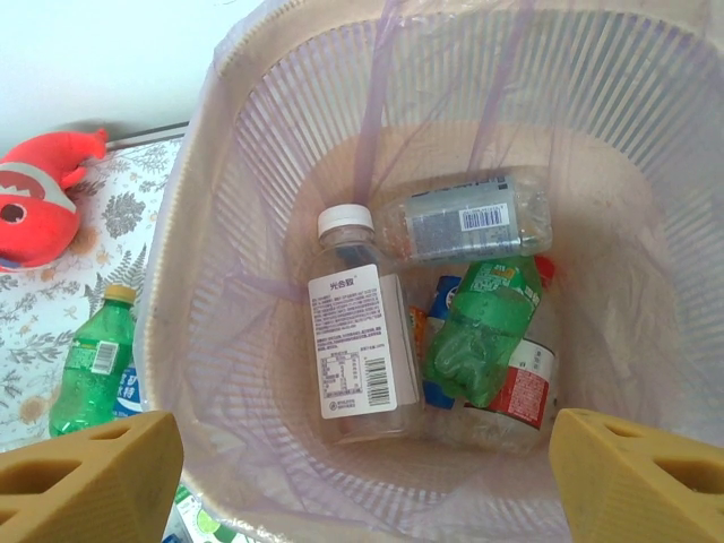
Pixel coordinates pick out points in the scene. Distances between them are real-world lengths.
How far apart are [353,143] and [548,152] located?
0.13 metres

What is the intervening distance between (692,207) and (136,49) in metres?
0.56

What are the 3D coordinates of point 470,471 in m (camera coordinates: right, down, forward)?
(0.064, 0.119, 0.263)

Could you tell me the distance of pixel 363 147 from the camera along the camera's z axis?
0.31 m

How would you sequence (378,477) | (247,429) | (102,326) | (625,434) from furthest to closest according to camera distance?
1. (102,326)
2. (378,477)
3. (247,429)
4. (625,434)

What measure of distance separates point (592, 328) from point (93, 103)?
2.104ft

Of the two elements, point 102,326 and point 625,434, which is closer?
point 625,434

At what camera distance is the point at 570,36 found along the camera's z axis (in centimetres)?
22.0

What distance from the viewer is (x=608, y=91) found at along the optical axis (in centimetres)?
24.1

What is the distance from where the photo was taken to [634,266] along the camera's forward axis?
0.28 m

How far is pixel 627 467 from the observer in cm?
6.8

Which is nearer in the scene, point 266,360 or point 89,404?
point 266,360

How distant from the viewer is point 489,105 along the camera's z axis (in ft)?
0.90

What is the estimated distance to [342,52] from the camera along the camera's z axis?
23.8 centimetres

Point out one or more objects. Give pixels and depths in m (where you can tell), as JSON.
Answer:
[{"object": "white-labelled clear bottle", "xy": [354, 351]}, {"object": "bin", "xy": [260, 170], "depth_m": 0.246}, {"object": "green bottle", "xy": [481, 334], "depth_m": 0.329}]

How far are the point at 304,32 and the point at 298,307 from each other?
167mm

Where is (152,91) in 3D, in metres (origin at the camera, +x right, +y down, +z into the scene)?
(-0.273, -0.232, 0.573)

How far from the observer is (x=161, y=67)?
0.54 m
